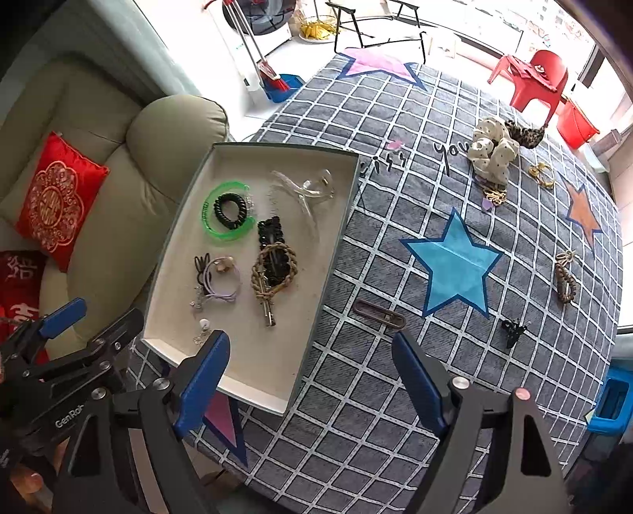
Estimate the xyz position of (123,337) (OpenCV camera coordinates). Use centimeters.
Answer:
(-12.3, 4.5, 12.1)

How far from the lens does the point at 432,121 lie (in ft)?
0.948

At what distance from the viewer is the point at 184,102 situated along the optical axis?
467mm

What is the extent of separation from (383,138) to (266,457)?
445 mm

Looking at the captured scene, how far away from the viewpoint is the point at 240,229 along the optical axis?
27.9cm

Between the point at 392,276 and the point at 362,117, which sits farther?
the point at 362,117

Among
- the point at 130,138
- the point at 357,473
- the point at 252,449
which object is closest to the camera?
the point at 357,473

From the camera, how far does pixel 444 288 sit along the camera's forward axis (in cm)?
24.1

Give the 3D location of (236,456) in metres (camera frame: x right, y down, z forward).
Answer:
(-0.093, 0.237, 0.232)

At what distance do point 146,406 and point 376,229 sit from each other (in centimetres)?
26.3

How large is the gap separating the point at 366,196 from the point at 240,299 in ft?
0.633

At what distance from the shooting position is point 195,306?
28.2cm

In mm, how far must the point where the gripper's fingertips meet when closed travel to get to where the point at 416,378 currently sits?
61

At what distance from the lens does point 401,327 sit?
24.0 cm

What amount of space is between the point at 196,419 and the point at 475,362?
27.6 centimetres

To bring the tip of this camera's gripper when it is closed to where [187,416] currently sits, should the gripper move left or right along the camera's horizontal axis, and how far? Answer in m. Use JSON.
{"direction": "left", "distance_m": 0.044}

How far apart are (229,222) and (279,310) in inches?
4.92

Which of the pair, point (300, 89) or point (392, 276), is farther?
point (300, 89)

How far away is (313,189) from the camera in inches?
10.45

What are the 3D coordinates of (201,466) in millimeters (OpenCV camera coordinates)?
(-170, 309, 260)

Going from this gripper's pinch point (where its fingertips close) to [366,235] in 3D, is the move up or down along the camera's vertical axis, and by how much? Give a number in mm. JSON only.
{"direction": "up", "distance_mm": 75}

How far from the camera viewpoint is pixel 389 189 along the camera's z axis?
275 millimetres

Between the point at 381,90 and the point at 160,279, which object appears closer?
the point at 160,279

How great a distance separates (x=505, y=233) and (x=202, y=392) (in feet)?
1.139

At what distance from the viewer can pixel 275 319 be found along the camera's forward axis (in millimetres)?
262

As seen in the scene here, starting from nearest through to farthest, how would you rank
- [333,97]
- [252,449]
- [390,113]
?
1. [252,449]
2. [390,113]
3. [333,97]

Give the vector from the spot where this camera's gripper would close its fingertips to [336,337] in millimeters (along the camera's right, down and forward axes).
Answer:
(27, 35, 121)
